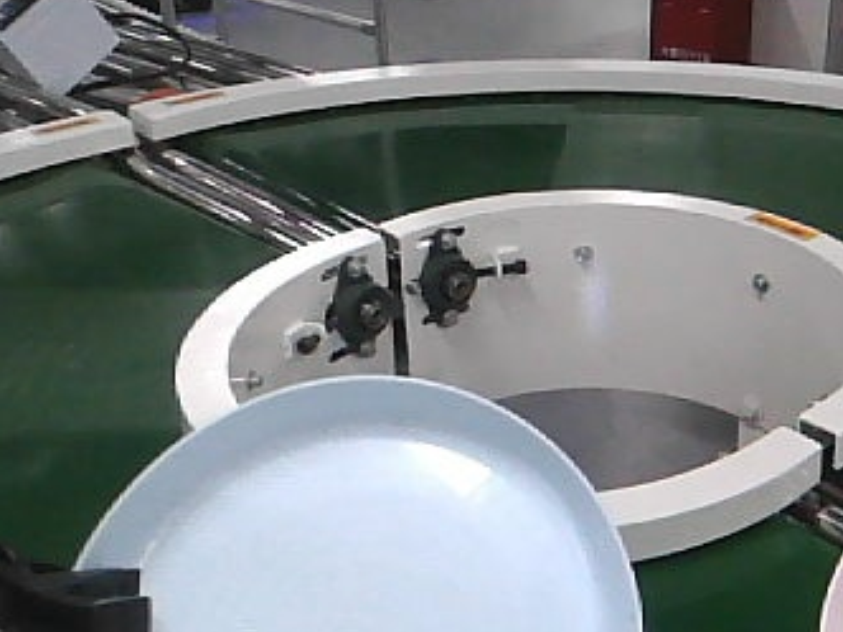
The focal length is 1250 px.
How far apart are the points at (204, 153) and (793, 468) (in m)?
1.049
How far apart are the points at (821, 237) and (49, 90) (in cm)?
135.8
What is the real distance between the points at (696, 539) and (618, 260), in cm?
56.7
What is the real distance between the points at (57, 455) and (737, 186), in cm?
83.4
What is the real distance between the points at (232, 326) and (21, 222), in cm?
55.9
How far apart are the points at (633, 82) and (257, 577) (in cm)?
148.5
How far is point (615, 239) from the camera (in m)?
1.350
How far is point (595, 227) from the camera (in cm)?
134.4
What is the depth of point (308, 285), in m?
1.178
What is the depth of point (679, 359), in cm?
138.5
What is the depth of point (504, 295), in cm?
136.0
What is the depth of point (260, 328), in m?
1.108
